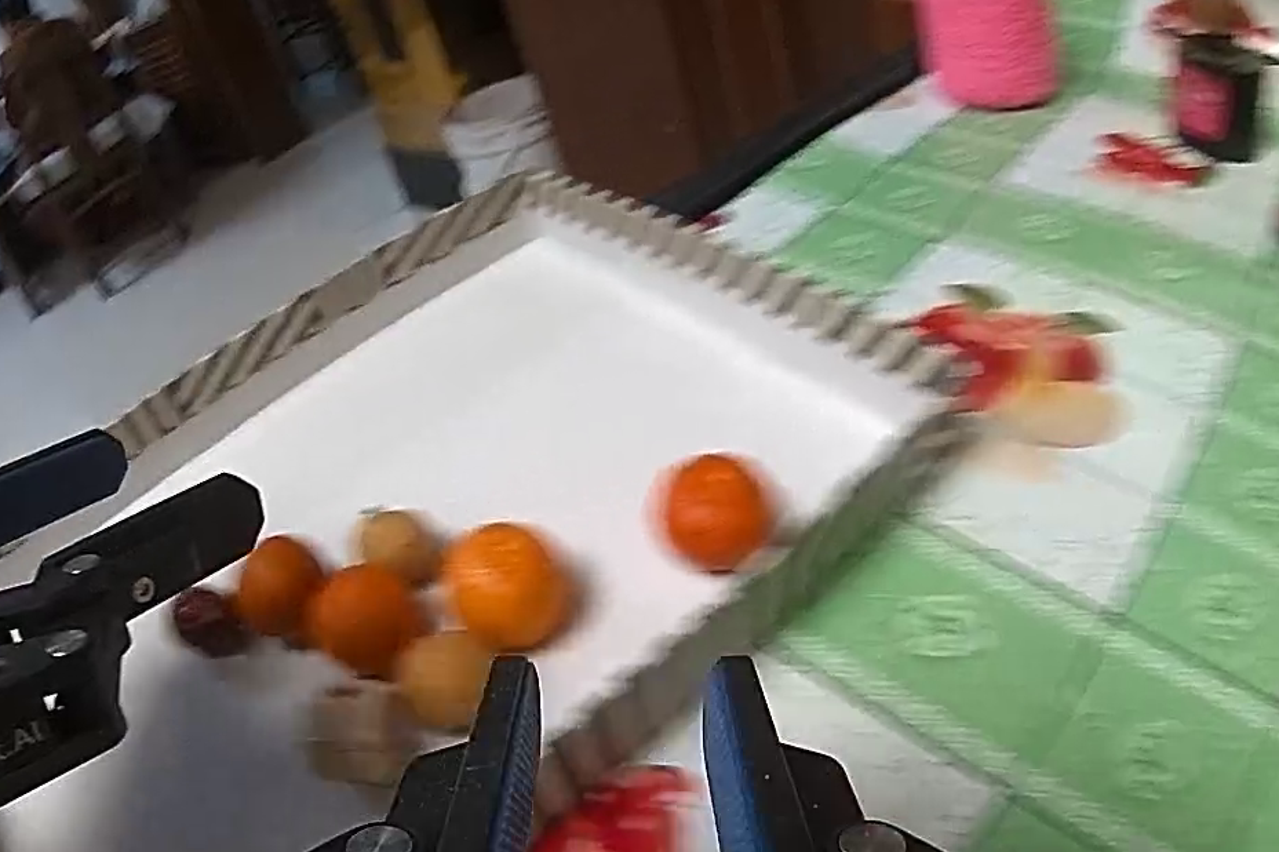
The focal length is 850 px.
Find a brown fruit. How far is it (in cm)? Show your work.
Position in the image: (443, 669)
Opposite edges: (424, 723), (455, 629)
Apparent size = √((455 − 424)² + (723 − 629)²) = 99 px
Physical size ≈ 2.5 cm
Distance = focal length × physical size / apparent size = 850 × 2.5 / 99 = 21.5 cm
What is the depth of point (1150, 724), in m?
0.173
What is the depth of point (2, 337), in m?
2.907
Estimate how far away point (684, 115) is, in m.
1.454
